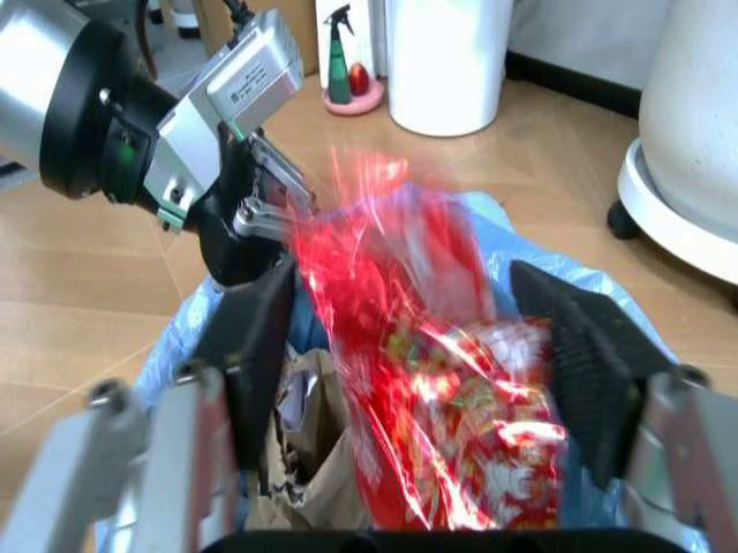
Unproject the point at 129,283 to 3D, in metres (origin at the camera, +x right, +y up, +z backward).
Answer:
(-0.519, -0.010, -0.804)

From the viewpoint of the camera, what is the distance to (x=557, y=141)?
3.407 feet

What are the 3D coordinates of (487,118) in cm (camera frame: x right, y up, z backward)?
(35.4, 35.5, -110.0)

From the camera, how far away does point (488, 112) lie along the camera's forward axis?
1.095 metres

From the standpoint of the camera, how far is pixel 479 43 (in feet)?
3.178

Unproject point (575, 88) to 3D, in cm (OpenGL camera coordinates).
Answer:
(67.0, 45.8, -119.1)

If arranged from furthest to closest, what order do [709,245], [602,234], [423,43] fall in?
[423,43]
[602,234]
[709,245]

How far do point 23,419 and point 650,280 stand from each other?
1.118m

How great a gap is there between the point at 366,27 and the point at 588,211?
826mm

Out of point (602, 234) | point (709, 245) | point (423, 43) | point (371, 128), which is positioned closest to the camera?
point (709, 245)

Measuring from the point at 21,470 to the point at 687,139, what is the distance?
43.06 inches

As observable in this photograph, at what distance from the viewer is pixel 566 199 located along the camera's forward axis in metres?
0.867

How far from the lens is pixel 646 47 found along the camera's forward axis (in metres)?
1.017

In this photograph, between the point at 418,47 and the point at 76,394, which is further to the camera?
the point at 418,47

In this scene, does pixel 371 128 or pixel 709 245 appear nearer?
pixel 709 245

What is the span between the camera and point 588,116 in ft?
3.635

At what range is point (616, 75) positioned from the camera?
1096 millimetres

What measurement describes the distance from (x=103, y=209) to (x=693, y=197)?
131.9 centimetres

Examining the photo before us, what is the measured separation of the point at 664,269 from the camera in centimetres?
70.4

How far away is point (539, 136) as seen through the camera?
3.476 ft

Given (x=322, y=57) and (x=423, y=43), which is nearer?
(x=423, y=43)

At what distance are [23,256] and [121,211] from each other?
8.92 inches

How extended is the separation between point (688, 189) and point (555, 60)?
76.1 cm
